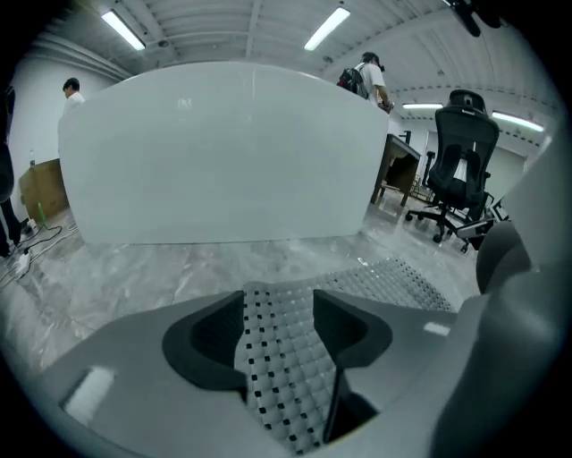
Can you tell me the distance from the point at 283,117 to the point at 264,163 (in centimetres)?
14.7

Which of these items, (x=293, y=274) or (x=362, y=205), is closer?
(x=293, y=274)

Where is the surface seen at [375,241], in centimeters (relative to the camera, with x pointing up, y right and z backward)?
(-7.4, 46.6, -60.3)

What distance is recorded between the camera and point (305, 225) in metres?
0.53

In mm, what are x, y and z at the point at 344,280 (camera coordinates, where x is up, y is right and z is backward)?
(-160, 184, -372)

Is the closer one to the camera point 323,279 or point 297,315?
point 297,315

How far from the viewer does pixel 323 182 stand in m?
0.46

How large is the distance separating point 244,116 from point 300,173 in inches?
9.49

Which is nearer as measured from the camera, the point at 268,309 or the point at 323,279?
the point at 268,309

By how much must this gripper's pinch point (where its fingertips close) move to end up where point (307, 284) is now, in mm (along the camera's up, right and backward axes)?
(-105, 59, -242)

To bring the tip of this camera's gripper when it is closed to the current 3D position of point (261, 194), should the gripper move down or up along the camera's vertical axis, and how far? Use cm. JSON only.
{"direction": "up", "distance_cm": 16.0}

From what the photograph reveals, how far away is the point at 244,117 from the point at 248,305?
0.48 metres

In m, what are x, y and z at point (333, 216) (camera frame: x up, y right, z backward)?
(0.048, 0.212, -0.549)

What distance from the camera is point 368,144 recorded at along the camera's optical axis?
43.3 centimetres

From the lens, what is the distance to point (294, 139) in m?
0.36

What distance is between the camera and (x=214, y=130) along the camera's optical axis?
0.969 feet

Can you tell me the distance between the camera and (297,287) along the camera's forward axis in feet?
1.12

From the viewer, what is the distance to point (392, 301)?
0.30m

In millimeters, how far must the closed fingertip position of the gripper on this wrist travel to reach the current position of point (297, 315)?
217

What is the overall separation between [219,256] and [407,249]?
0.89m

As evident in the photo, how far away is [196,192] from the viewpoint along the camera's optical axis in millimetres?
366

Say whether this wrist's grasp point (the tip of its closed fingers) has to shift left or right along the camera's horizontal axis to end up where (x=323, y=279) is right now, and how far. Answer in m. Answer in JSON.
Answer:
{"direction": "right", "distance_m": 0.107}

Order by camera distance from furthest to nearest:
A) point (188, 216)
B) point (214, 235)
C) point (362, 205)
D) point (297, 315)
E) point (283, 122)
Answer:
point (362, 205) → point (214, 235) → point (188, 216) → point (283, 122) → point (297, 315)

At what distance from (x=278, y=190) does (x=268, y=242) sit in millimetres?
201

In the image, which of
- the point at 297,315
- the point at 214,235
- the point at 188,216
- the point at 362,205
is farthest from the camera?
the point at 362,205

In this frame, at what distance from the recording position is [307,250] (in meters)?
0.49

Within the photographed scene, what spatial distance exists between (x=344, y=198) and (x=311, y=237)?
0.22 m
